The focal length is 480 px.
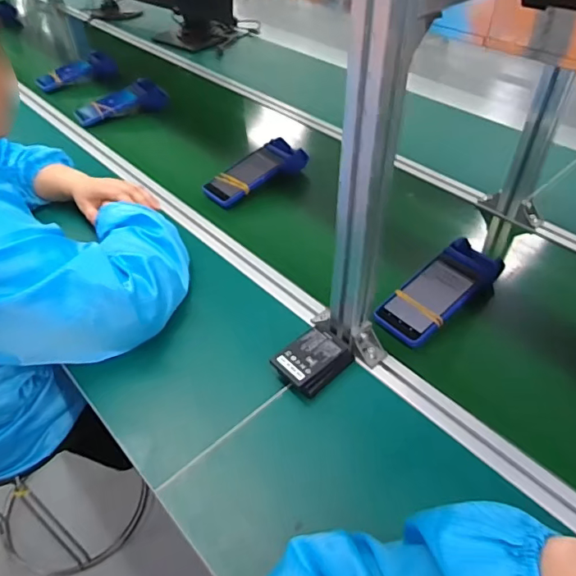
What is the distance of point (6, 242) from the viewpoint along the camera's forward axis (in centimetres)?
56.8

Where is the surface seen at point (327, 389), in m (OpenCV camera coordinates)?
(0.052, 0.131, 0.627)

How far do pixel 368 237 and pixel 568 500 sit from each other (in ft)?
1.183

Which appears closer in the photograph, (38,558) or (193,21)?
(38,558)

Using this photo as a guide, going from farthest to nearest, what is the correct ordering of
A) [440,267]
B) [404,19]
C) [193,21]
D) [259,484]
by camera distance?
[193,21] > [440,267] > [259,484] > [404,19]

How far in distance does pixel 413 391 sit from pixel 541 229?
451 mm

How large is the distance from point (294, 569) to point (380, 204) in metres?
0.352

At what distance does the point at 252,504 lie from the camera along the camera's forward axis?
0.530 m

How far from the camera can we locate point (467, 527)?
11.89 inches

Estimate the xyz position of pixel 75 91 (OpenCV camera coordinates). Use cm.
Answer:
(-60.0, -55.4, 136.2)

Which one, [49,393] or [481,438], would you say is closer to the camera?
[481,438]

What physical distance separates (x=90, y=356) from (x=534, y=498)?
56.6 cm

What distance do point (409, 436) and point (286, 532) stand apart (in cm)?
18.7

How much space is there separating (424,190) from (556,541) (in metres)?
0.751

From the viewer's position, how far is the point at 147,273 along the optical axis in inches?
26.12

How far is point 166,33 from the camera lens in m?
1.679

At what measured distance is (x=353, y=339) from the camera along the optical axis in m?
0.652

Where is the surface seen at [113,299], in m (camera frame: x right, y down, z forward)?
(-0.222, 0.014, 0.617)

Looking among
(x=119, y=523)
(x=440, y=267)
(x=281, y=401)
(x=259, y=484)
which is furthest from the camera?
(x=119, y=523)

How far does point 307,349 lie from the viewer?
0.636 m

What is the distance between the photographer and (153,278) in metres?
0.669

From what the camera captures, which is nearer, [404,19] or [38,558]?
[404,19]

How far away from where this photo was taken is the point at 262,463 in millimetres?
560
